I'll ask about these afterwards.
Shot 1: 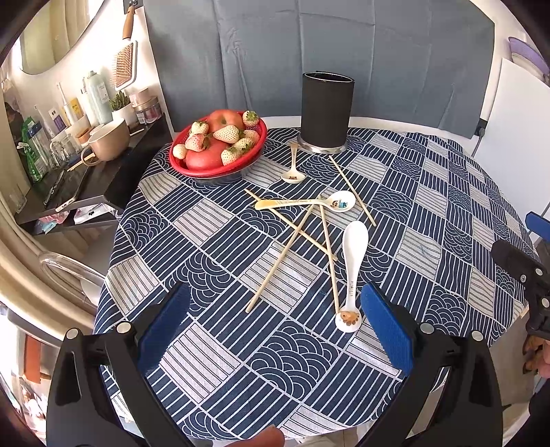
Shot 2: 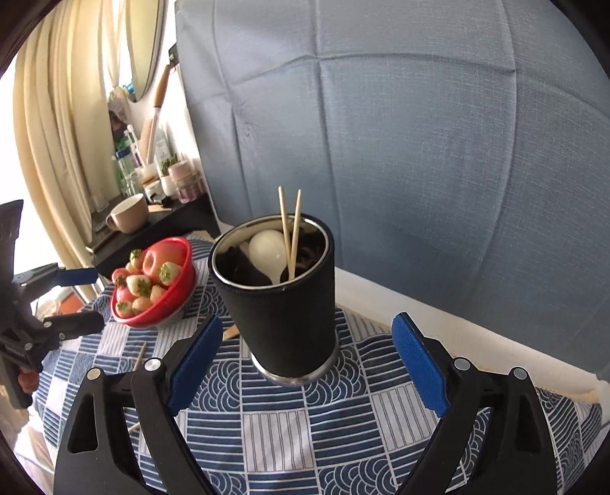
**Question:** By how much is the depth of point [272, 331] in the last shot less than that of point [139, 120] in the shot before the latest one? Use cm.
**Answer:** 26.5 cm

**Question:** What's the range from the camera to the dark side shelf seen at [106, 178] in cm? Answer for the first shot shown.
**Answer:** 31.0 cm

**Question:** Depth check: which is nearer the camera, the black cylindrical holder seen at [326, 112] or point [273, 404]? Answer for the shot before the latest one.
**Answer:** Point [273, 404]

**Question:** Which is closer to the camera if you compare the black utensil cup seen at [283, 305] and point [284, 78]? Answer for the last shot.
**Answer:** The black utensil cup seen at [283, 305]

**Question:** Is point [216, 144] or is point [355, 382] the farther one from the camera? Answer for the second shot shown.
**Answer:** Point [216, 144]

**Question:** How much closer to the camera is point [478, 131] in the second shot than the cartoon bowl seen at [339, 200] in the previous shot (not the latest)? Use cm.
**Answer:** 18.5 cm

